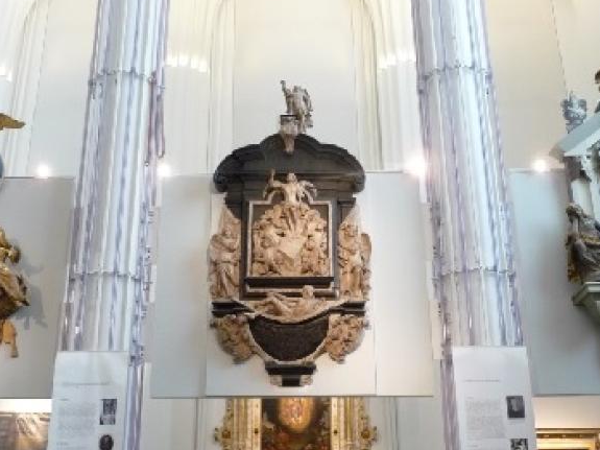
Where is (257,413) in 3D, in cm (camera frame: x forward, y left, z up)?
(1109, 60, -263)

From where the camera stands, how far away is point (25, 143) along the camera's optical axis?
12.5 m

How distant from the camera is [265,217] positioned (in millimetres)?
8432

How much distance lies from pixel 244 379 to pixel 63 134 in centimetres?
648

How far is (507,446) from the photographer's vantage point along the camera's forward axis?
6580 millimetres

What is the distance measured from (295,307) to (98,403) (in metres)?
2.26

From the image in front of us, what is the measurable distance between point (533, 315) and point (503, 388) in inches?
66.6

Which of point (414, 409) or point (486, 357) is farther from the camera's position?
point (414, 409)

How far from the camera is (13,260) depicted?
821 cm

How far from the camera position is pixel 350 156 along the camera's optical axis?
8.58 metres

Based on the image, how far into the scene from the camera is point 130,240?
7663 mm

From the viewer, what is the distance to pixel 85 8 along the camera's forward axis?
13.4 metres

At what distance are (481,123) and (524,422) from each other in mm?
2966

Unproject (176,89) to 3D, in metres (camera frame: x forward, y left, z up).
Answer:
(12.42, 1.94, 2.14)

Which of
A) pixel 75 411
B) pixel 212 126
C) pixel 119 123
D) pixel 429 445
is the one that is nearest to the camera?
pixel 75 411

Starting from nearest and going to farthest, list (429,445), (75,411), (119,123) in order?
(75,411)
(119,123)
(429,445)

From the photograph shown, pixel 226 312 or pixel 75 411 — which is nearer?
pixel 75 411

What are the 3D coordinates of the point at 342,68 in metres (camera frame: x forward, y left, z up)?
(13.20, -0.71, 2.61)

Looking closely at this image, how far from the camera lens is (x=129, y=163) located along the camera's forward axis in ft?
25.8

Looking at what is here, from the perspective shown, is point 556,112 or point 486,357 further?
point 556,112

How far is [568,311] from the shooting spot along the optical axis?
319 inches

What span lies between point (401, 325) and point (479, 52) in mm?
2935

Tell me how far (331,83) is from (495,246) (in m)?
6.25
